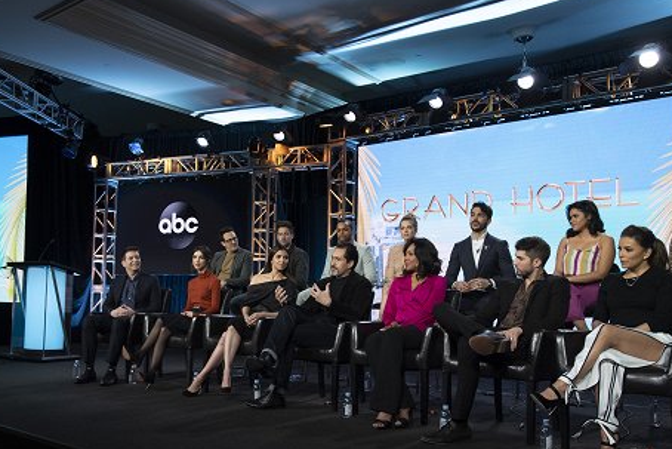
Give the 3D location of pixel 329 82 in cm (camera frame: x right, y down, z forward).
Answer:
(-10, -177, 832)

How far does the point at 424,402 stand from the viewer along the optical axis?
11.4 ft

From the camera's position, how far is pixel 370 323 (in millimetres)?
3758

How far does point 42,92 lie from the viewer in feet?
26.3

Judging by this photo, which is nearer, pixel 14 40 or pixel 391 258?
pixel 391 258

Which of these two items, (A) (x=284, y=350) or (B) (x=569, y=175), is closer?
(A) (x=284, y=350)

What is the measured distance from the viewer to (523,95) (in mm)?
6506

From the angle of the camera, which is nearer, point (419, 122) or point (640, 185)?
point (640, 185)

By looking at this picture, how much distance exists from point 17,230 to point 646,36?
7630 mm

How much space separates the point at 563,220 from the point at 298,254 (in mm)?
2675

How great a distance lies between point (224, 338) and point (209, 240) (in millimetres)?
4367

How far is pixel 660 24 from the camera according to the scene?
271 inches

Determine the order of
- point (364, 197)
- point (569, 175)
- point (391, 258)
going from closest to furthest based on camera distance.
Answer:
point (391, 258) → point (569, 175) → point (364, 197)

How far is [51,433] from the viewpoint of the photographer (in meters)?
2.79

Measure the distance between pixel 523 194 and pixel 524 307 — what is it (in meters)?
3.26

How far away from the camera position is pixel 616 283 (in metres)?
3.28

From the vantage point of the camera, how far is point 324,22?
663 centimetres

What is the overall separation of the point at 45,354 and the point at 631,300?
519 cm

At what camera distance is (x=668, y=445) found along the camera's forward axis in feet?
10.4

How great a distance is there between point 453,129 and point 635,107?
1715 millimetres

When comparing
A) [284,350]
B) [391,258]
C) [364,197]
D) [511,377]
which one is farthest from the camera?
[364,197]

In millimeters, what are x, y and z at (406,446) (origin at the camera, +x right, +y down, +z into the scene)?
(308, 981, 2881)

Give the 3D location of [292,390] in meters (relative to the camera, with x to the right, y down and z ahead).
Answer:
(-0.32, 1.19, 4.66)
